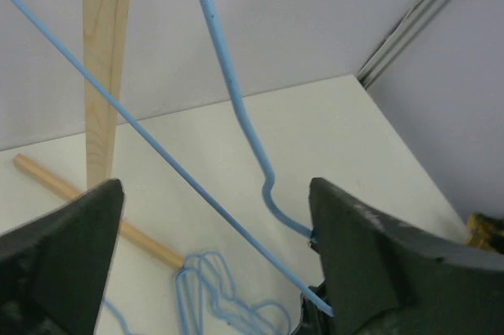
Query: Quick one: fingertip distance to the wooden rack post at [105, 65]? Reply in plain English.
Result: The wooden rack post at [105, 65] is located 13.5 cm from the end effector's fingertips.
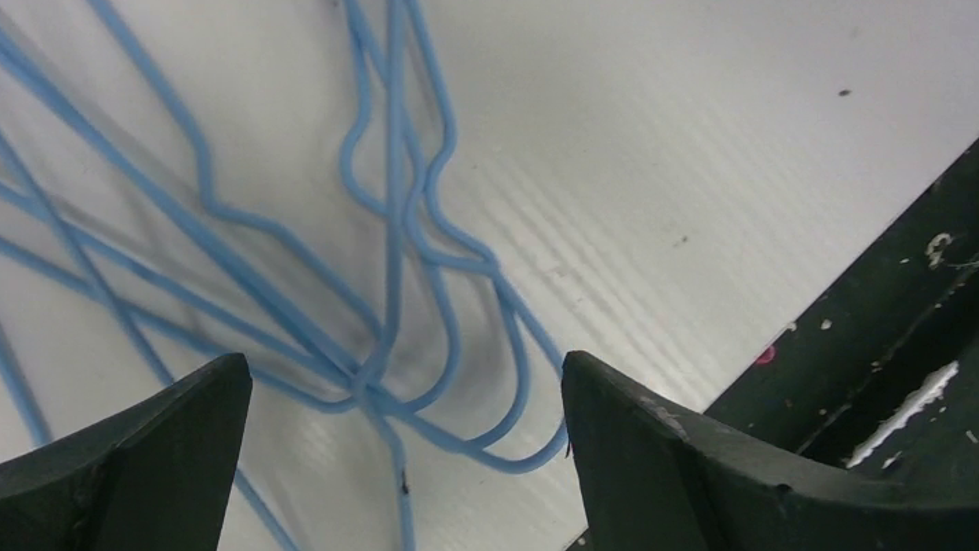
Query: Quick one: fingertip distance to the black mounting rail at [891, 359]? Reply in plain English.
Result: The black mounting rail at [891, 359] is located 16.6 cm from the end effector's fingertips.
